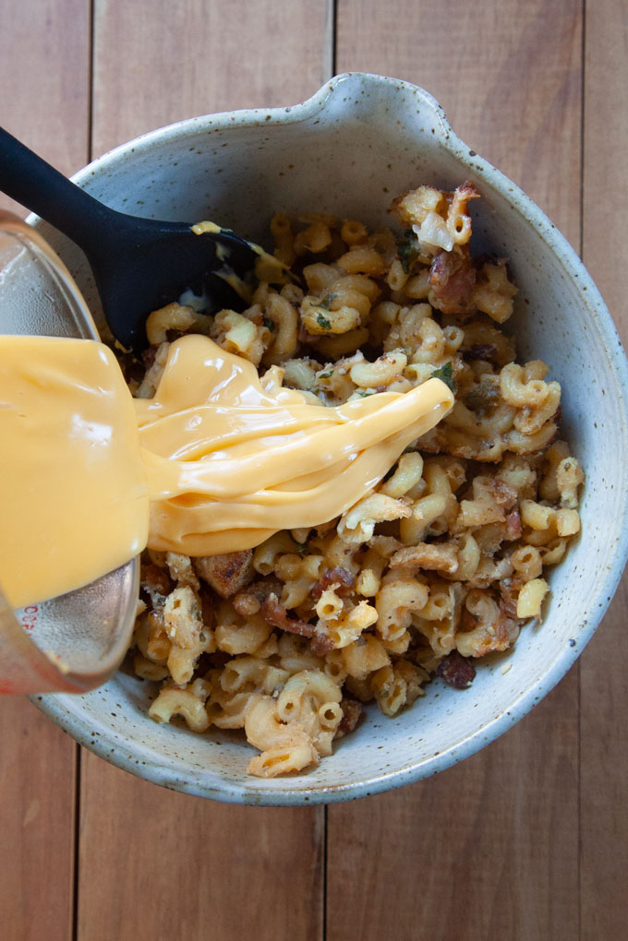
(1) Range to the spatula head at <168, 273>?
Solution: 46.8 centimeters
